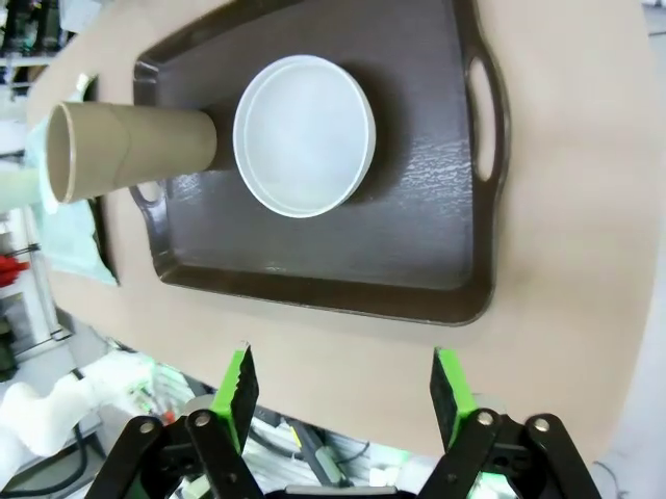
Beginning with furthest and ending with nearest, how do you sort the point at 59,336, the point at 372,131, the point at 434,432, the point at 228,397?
the point at 59,336 → the point at 434,432 → the point at 372,131 → the point at 228,397

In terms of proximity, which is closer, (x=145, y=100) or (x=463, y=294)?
(x=463, y=294)

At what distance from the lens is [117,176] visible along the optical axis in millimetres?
289

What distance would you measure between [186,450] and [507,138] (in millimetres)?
258

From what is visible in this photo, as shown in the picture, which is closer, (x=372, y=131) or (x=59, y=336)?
(x=372, y=131)

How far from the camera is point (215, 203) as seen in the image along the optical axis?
434 millimetres

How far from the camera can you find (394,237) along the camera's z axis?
31.1 cm

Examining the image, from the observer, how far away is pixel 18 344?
2.763 m

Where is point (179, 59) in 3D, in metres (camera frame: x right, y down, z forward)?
(-0.176, -0.243, 0.392)

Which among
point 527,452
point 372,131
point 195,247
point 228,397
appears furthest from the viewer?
point 195,247

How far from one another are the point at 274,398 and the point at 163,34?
19.85 inches

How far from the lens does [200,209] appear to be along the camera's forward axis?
456 mm

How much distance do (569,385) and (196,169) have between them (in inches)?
16.16

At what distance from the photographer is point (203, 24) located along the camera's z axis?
335 mm

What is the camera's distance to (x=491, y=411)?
103mm

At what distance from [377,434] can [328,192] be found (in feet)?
0.879

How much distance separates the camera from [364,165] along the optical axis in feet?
0.865

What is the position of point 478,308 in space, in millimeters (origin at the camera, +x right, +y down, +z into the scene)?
(117, 36, 272)

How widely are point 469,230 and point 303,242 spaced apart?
16.5 cm

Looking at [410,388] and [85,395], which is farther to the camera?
[85,395]

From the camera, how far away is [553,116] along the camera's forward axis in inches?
8.34

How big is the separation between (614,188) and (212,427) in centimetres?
26.6

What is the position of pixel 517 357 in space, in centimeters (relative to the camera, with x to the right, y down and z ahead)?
(15.6, 7.8, 27.4)
